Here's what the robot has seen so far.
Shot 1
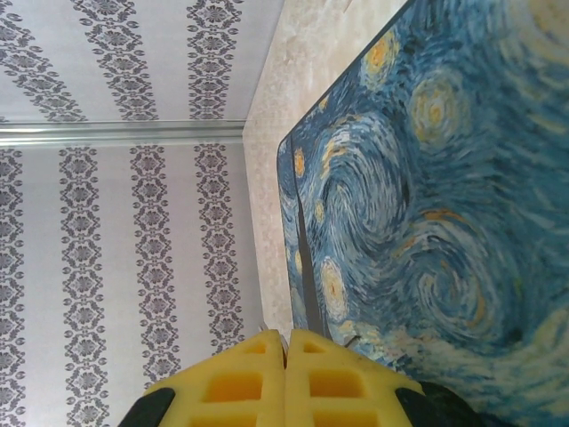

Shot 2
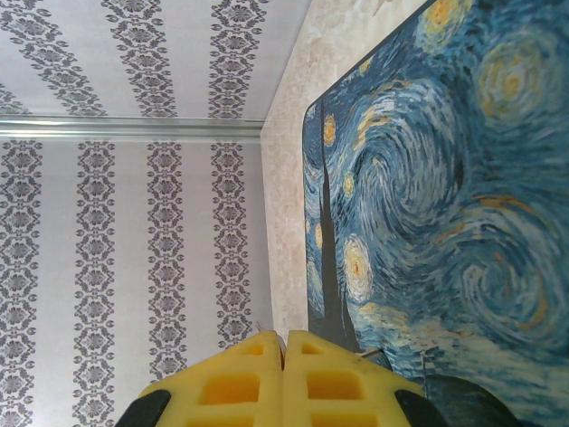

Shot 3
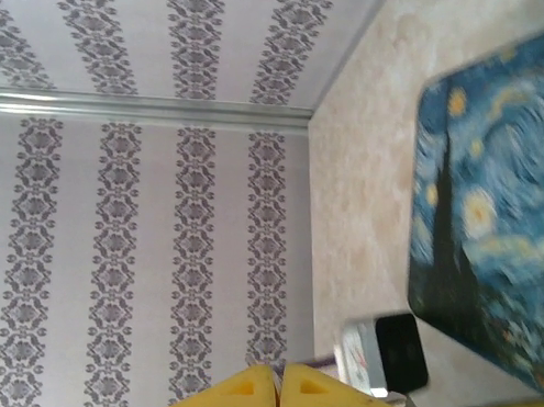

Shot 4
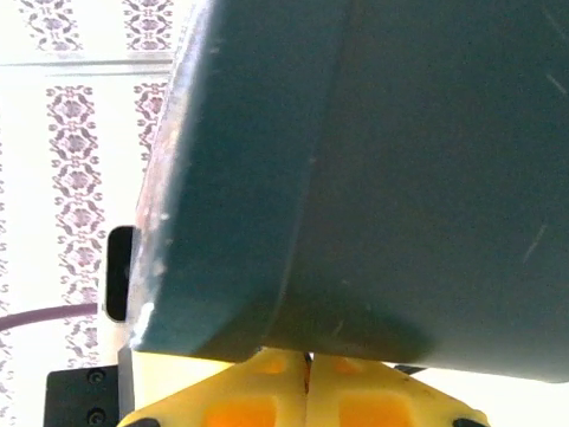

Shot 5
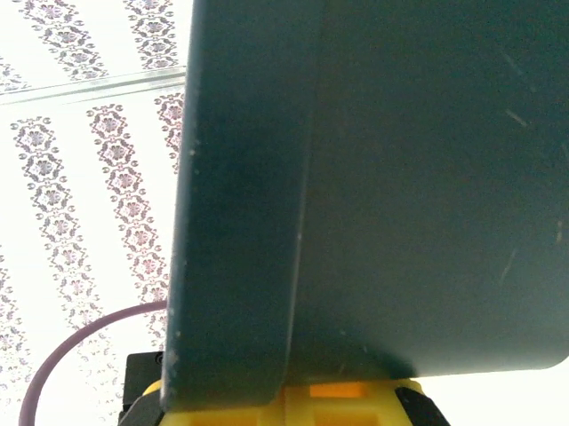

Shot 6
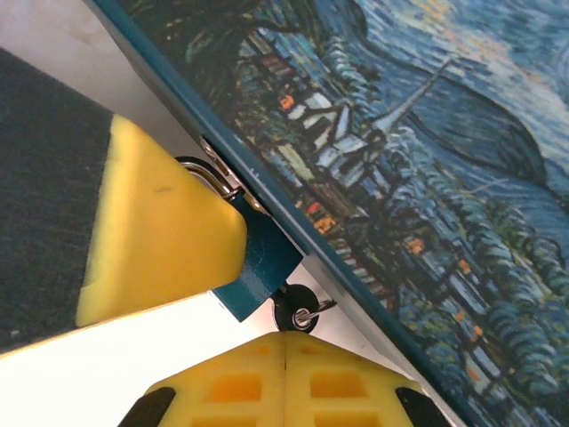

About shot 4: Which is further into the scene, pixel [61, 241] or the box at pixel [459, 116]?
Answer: Pixel [61, 241], by depth.
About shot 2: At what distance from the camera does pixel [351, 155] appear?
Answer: 125 mm or so.
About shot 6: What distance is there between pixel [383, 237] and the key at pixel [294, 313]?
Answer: Roughly 65 mm.
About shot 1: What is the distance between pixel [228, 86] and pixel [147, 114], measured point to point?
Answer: Around 189 mm.
